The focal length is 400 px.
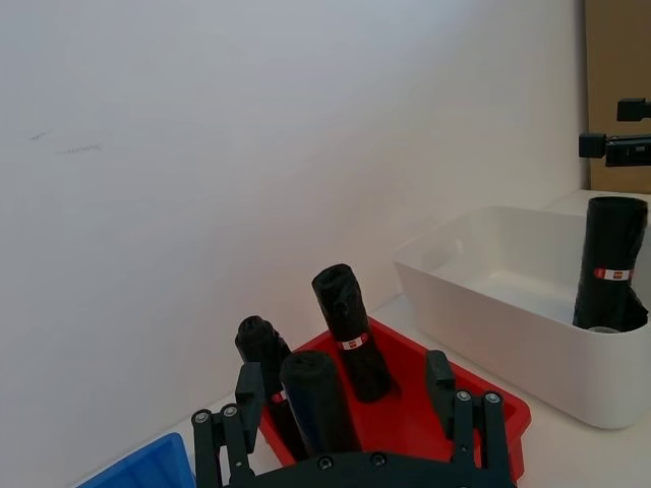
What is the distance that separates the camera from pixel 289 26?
494 mm

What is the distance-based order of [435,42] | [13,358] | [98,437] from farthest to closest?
[435,42], [98,437], [13,358]

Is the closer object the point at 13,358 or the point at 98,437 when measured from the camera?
the point at 13,358

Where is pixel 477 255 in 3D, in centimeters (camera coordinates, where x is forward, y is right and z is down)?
(60.4, 22.6, 2.5)

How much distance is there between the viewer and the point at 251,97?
0.487m

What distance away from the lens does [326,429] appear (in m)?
0.284

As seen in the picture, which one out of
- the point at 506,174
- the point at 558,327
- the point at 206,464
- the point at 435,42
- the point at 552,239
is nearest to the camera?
the point at 206,464

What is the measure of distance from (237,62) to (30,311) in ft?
1.165

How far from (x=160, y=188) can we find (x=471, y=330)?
1.249ft

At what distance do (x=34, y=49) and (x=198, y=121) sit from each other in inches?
6.41

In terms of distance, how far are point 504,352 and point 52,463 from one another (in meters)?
0.509

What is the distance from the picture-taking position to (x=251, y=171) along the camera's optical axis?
503mm

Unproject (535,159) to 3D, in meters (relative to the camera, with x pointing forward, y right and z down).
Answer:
(0.751, 0.392, -0.151)

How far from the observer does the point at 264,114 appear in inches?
19.61

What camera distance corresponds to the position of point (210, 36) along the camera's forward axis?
454 mm

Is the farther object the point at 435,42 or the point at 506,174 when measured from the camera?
the point at 506,174

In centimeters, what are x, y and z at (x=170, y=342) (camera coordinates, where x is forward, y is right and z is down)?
(49.0, -19.3, 12.6)

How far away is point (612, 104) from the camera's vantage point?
715 mm

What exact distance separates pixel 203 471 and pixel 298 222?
1.373ft

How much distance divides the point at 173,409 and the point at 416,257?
37.6 cm

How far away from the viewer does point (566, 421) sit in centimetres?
36.5

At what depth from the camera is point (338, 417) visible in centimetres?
28.6

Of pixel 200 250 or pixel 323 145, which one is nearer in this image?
pixel 200 250
